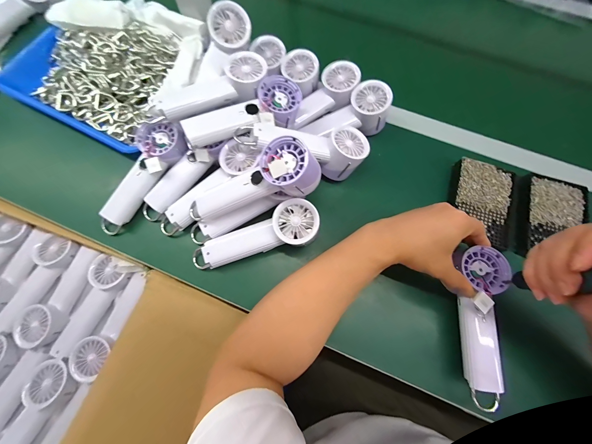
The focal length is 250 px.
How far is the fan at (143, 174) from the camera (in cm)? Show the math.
Edges: (180, 127), (101, 224)
Actual size ≈ 19.5 cm
Size in the image = sqrt((180 - 101)^2 + (224 - 127)^2) = 125 px
Depth = focal length * actual size / size in the image = 250 * 19.5 / 125 = 39.0 cm
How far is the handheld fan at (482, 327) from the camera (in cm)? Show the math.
Edges: (480, 246), (493, 412)
Actual size ≈ 21.3 cm
Size in the image = sqrt((493 - 480)^2 + (412 - 246)^2) = 167 px
Depth = focal length * actual size / size in the image = 250 * 21.3 / 167 = 31.9 cm
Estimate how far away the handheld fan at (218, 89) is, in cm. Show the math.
Edges: (166, 119), (263, 58)
Actual size ≈ 17.6 cm
Size in the image = sqrt((263 - 166)^2 + (119 - 58)^2) = 115 px
Depth = focal length * actual size / size in the image = 250 * 17.6 / 115 = 38.3 cm
